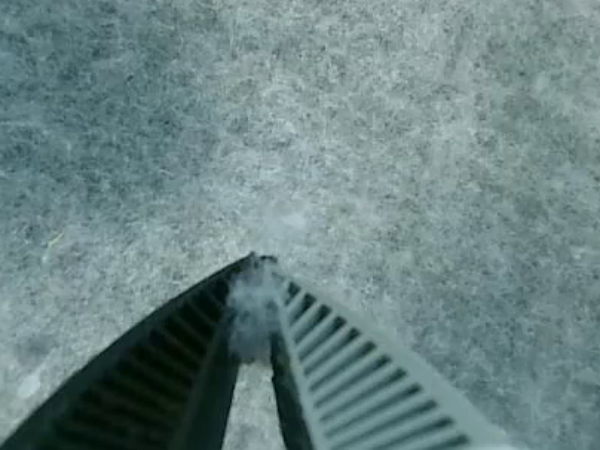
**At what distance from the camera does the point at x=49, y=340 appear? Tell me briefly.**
About 15.2 centimeters.

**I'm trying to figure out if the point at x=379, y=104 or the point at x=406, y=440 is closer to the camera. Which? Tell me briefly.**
Should be the point at x=406, y=440.

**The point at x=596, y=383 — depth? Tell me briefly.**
Around 18.7 centimeters.

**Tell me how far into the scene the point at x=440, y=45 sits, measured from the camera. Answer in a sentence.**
I'd estimate 18.3 centimeters.

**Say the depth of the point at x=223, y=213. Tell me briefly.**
Somewhere near 16.4 centimeters.

